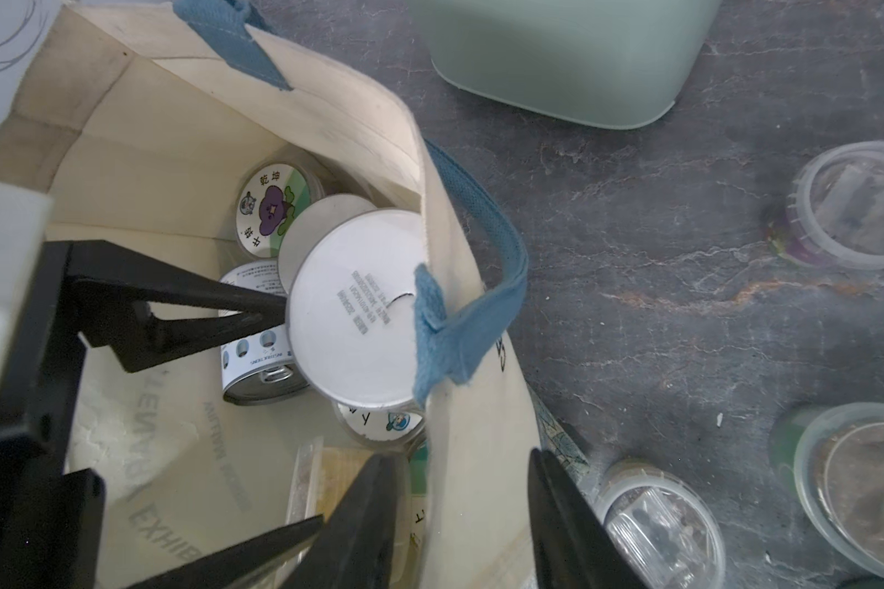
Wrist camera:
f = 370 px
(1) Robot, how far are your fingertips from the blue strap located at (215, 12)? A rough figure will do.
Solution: 19 cm
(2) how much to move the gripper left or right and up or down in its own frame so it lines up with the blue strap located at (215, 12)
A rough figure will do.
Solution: left 10 cm / up 10 cm
